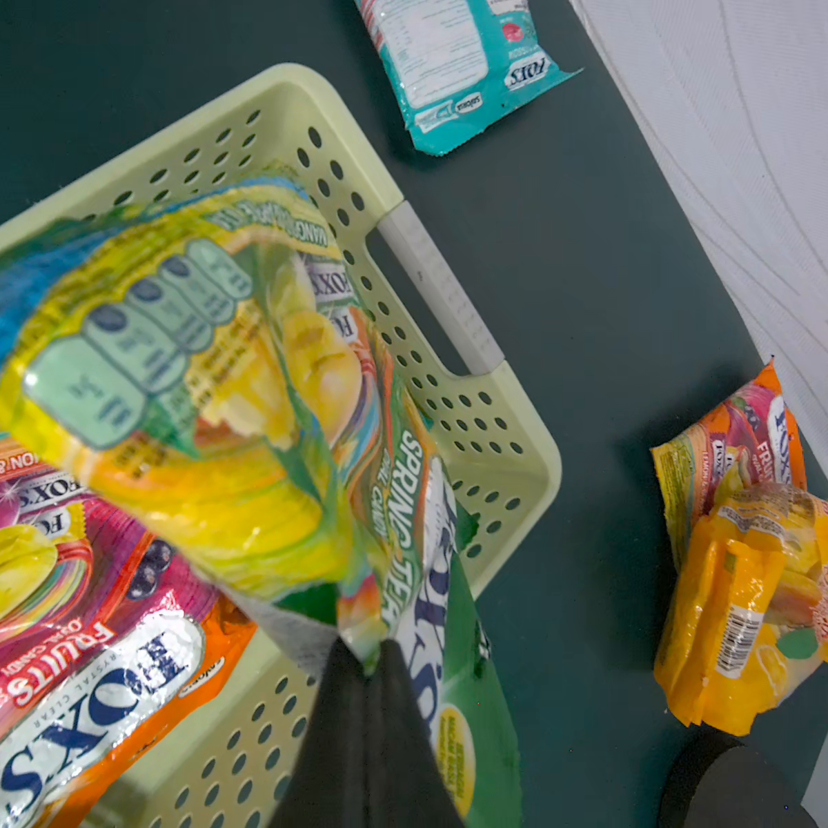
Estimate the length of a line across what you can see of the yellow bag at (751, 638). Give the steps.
True span ≈ 17.2 cm
Edges: (726, 731), (794, 487)
Apparent span = √((794 − 726)² + (731 − 487)²) = 253 px
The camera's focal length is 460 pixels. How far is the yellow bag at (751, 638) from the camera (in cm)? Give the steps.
Distance from the camera = focal length × true span / apparent span = 460 × 17.2 / 253 = 31.3 cm
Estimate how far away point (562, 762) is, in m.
0.333
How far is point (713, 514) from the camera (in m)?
0.342
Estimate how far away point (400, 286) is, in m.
0.234
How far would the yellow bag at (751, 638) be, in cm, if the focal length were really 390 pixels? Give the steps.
Distance from the camera = focal length × true span / apparent span = 390 × 17.2 / 253 = 26.5 cm
